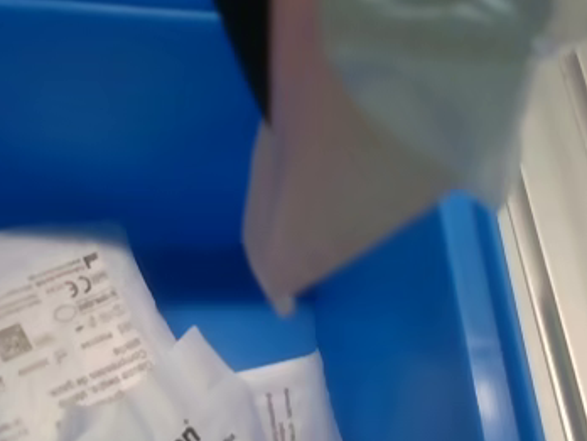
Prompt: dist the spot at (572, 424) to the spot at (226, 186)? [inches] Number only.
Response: 5.6

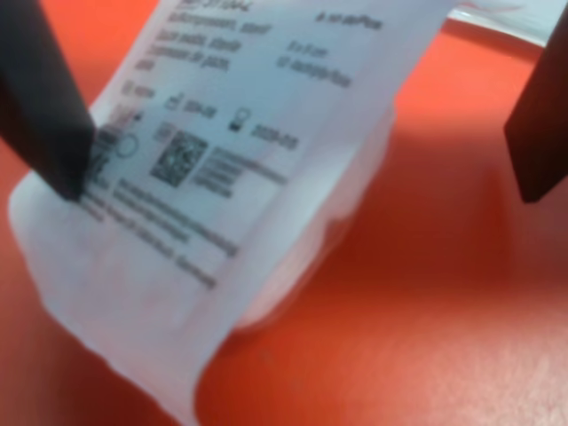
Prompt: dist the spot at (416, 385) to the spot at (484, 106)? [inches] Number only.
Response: 2.5

